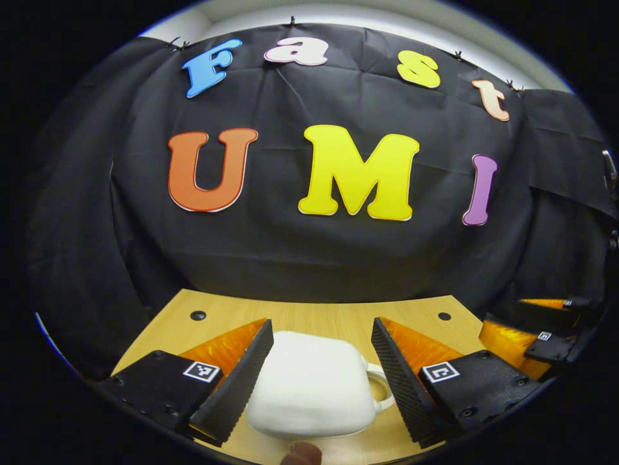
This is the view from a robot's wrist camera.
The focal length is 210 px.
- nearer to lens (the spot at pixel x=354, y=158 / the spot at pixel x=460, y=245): the spot at pixel x=354, y=158
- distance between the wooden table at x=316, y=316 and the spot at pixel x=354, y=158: 0.584 meters
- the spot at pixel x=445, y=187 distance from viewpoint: 0.586 meters
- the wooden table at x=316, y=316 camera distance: 0.641 meters
